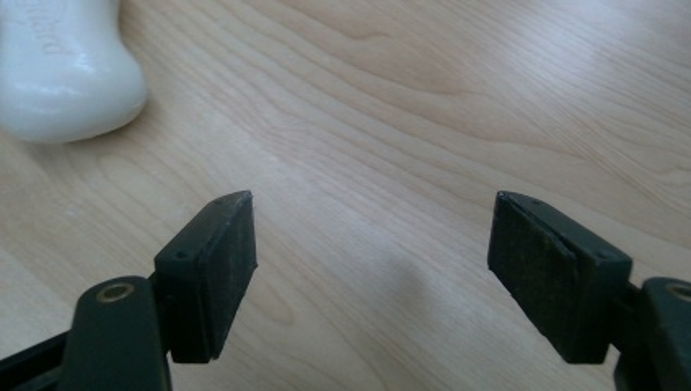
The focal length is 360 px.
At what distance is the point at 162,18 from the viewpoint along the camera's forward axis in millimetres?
169

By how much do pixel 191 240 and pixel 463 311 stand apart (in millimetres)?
106

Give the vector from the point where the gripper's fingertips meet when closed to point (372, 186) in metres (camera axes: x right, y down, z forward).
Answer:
(0.003, -0.010, 0.036)

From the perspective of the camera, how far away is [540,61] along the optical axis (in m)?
0.177

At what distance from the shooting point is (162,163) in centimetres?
14.5

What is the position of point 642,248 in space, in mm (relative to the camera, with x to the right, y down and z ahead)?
(126, 23, 149)

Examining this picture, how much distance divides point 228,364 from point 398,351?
0.061 meters

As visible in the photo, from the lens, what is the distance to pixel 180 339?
0.068 metres

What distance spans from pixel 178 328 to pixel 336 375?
0.075 meters

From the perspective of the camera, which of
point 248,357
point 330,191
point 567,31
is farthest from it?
point 567,31

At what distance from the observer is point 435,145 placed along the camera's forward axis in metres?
0.157

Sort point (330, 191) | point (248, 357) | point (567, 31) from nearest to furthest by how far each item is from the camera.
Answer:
point (248, 357) → point (330, 191) → point (567, 31)

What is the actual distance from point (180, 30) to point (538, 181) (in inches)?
7.07

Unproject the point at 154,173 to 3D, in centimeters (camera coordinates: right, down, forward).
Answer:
(-7.8, -0.9, 14.4)

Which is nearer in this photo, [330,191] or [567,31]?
[330,191]

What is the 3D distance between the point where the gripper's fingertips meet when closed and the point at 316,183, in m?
0.042

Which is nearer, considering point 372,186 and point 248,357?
point 248,357

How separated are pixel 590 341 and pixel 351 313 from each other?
0.079m

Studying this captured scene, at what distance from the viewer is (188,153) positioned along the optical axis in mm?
147

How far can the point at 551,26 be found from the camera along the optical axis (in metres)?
0.185

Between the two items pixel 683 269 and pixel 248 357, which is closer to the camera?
pixel 248 357

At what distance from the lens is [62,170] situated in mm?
141

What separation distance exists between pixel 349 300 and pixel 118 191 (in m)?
0.101

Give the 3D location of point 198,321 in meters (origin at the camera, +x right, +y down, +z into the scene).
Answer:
(-0.028, 0.024, 0.067)

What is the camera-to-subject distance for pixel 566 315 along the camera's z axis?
2.82 inches

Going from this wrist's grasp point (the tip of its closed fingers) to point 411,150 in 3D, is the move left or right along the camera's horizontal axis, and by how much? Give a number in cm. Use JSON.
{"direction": "right", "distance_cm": 2.0}

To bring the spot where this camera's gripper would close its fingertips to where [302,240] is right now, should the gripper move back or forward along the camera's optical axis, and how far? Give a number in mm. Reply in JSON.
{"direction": "forward", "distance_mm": 27}
